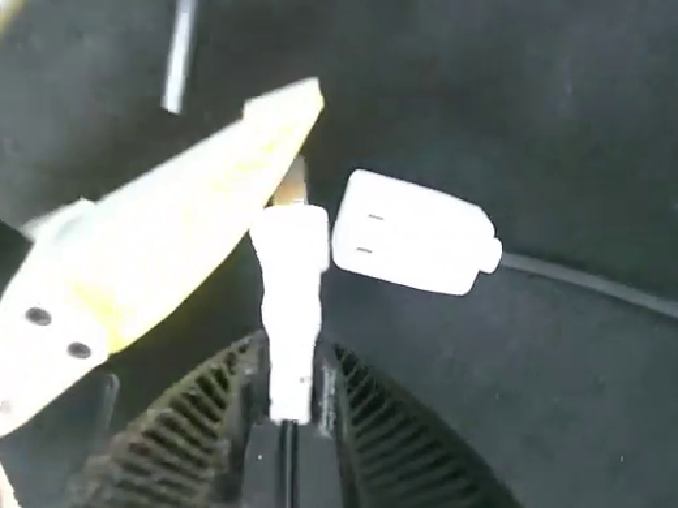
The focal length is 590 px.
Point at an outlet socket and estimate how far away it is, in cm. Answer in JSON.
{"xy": [413, 232], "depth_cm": 19.0}
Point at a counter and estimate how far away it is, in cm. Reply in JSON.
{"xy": [597, 100], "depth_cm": 18.8}
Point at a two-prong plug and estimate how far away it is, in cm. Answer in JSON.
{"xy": [290, 276], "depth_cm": 12.6}
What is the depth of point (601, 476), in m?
0.25
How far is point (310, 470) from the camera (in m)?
0.25
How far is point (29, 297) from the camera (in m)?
0.13
